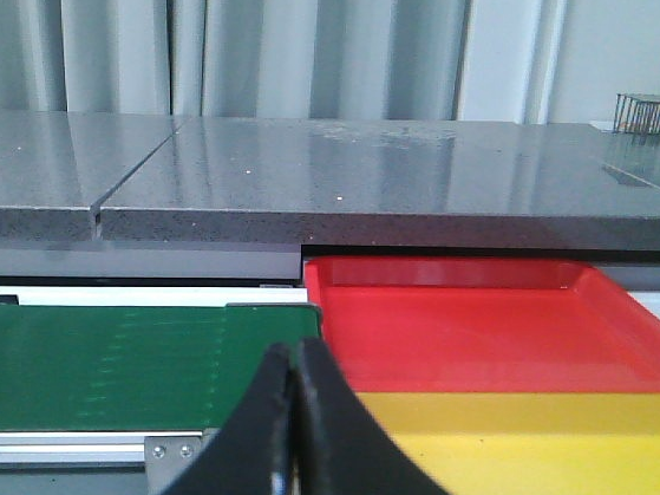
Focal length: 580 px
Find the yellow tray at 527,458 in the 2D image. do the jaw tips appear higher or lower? Higher.
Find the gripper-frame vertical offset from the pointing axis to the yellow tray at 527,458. 8.9 inches down.
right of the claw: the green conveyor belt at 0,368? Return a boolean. False
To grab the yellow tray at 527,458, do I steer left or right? Right.
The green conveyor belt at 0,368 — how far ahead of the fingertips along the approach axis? 9.2 inches.
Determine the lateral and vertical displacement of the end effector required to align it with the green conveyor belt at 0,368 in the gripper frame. 7.8 inches to the left / 6.1 inches down.
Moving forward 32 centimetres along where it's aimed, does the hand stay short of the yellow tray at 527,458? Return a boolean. False
